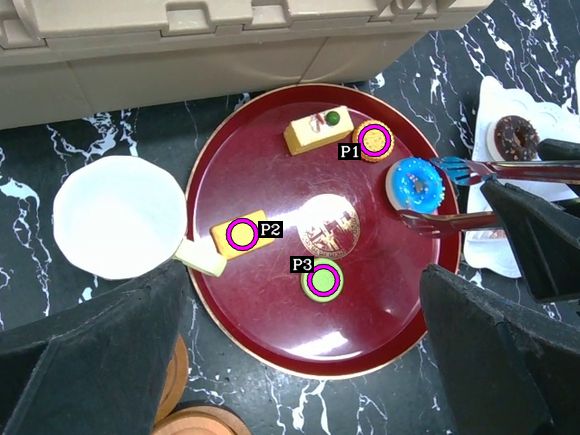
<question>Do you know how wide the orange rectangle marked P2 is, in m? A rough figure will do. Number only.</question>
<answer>0.03</answer>
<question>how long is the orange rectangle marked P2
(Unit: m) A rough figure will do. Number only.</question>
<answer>0.06</answer>
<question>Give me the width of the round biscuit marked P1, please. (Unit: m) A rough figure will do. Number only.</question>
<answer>0.05</answer>
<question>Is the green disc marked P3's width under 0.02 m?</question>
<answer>No.</answer>
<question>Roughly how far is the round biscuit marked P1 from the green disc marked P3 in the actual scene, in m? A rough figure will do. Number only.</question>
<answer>0.17</answer>
